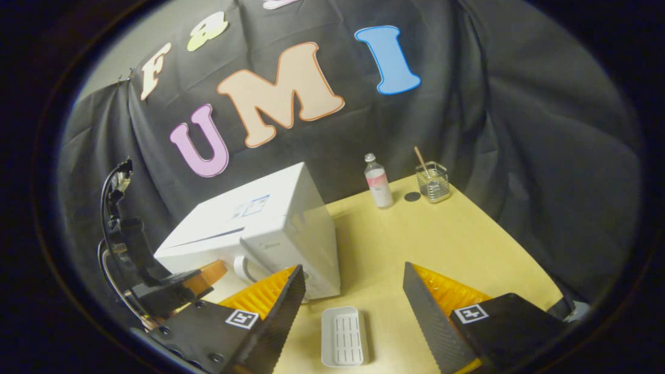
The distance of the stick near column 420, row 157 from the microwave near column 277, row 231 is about 18.9 in.
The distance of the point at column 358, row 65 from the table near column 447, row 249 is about 24.6 in.
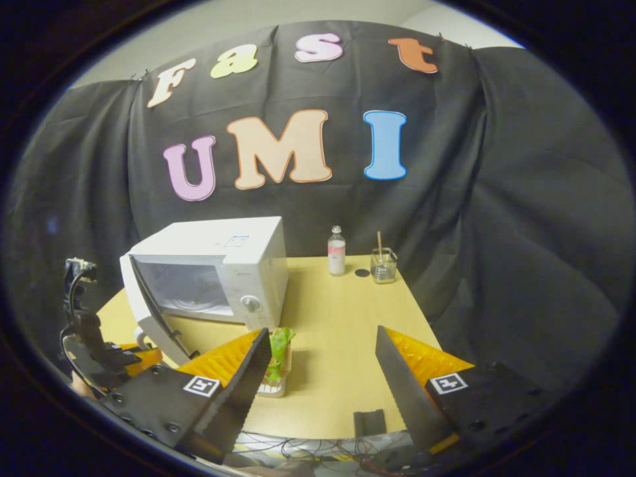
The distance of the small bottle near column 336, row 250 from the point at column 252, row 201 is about 15.1 in.
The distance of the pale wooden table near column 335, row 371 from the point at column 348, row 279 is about 15.0 in.
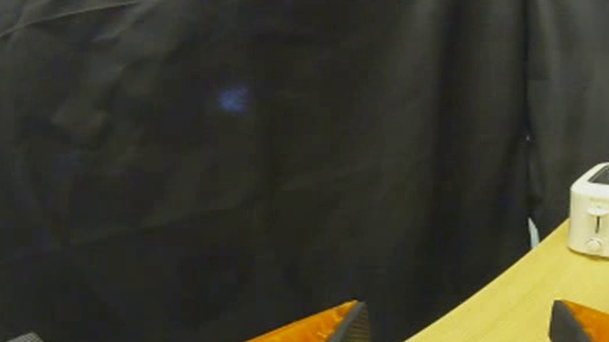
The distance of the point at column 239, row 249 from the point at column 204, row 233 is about 2.5 in.
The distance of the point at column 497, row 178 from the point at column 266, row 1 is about 24.6 in.
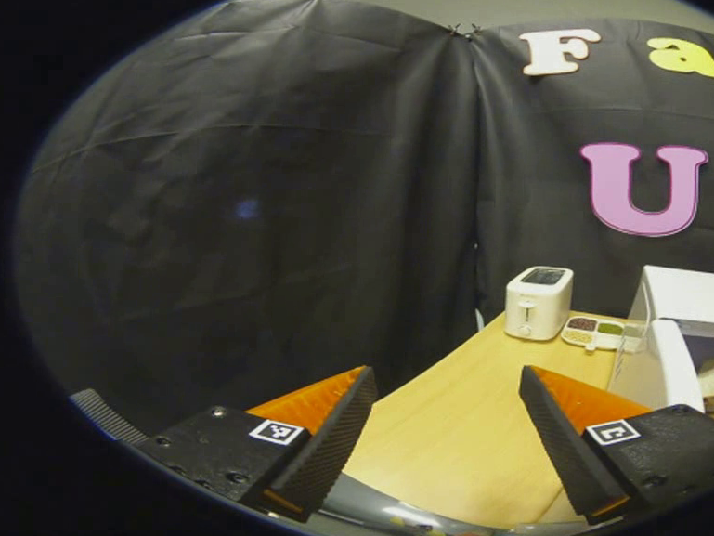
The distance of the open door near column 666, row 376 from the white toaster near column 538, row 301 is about 16.7 in.
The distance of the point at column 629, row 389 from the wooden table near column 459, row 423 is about 10.1 in.
